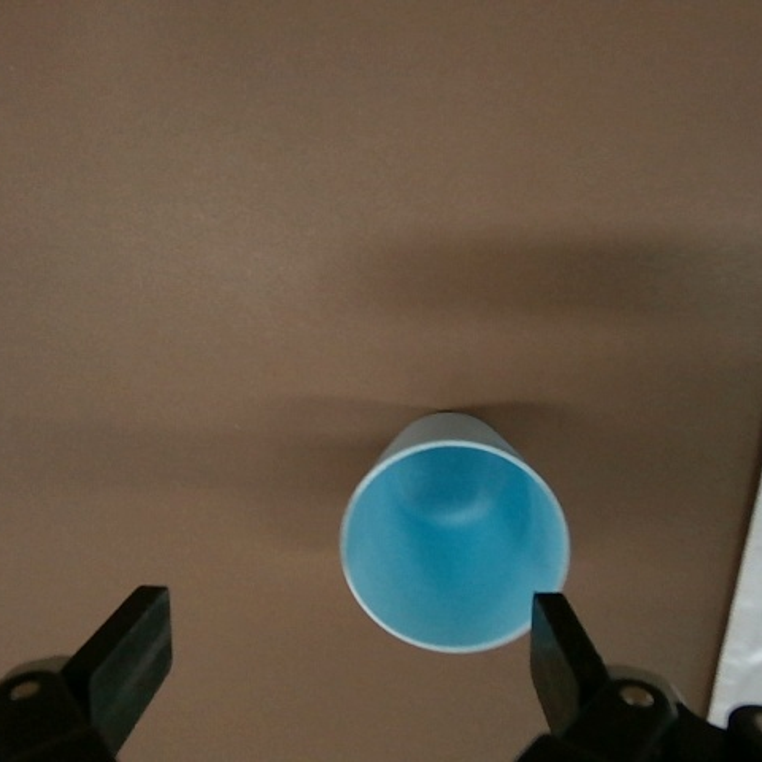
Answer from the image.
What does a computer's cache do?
It keeps frequently used data close at hand so it can be accessed faster.

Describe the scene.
A cup with a blue inside and a pale outside stands on a plain brown surface, seen from above. Two black gripper fingers reach in from the bottom of the view, and part of something whitish shows at the right edge.

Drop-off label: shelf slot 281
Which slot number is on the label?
Slot 281

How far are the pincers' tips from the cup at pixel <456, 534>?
roughly 4.9 inches

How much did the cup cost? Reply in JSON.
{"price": null, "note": "The photo can't show what the cup cost."}

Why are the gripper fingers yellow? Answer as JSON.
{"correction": "The gripper fingers aren't yellow; they are black."}

